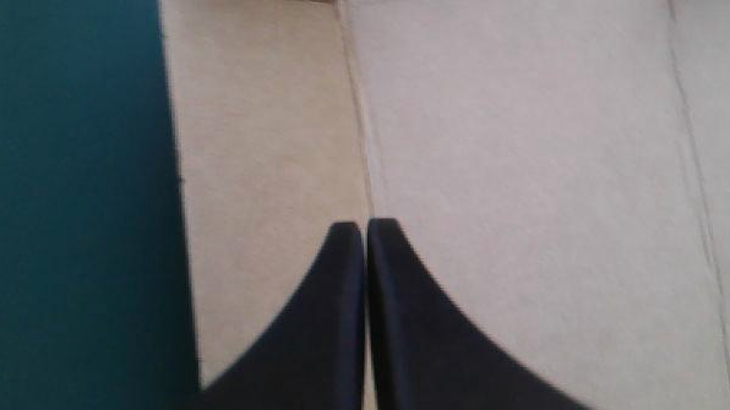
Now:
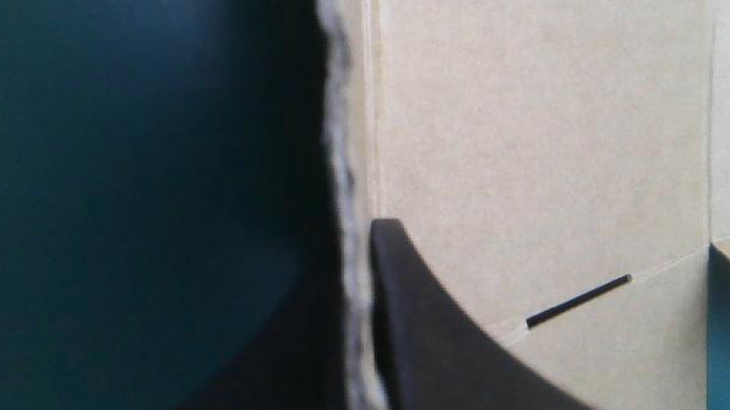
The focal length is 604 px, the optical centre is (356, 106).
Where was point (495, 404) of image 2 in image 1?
on the gripper
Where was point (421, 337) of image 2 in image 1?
on the gripper
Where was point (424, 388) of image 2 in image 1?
on the gripper
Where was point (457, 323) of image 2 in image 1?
on the gripper
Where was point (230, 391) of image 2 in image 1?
on the gripper
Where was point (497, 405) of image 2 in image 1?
on the gripper
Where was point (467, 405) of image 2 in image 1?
on the gripper
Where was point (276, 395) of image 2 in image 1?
on the gripper
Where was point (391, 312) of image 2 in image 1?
on the gripper
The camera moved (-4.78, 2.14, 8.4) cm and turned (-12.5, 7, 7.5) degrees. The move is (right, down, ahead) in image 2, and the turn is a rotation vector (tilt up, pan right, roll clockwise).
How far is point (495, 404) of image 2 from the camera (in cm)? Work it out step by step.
Same point in image 1: it moves with the camera, so can't triangulate
Depth ≈ 6.1 cm
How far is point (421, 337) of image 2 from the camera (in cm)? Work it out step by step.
Same point in image 1: it moves with the camera, so can't triangulate
Depth ≈ 7.6 cm
